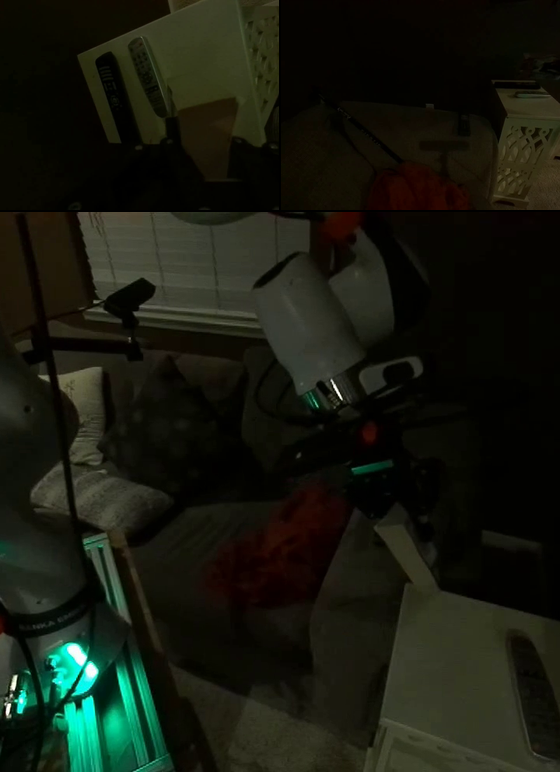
Q: Tell me the distance from the viewpoint to the silver remote @ <146, 76>. [millimeters] Digits only.
A: 427
Q: Does the spot at pixel <212, 15> appear deeper in the image than the spot at pixel <7, 46>?
A: No
Q: How far apart, point to point, are the silver remote @ <146, 76> and the black remote @ <114, 96>? [millimeters] Digits only.
A: 112
Q: how far away is the spot at pixel <40, 92> from the camera in this shot
[millimeters] Digits only.
A: 523
Q: From the camera, how far is the spot at pixel <256, 129>? [millimeters] Digits only.
A: 347
Q: how far the spot at pixel <256, 129> from the spot at pixel <212, 15>
[millimeters] Digits only.
A: 200
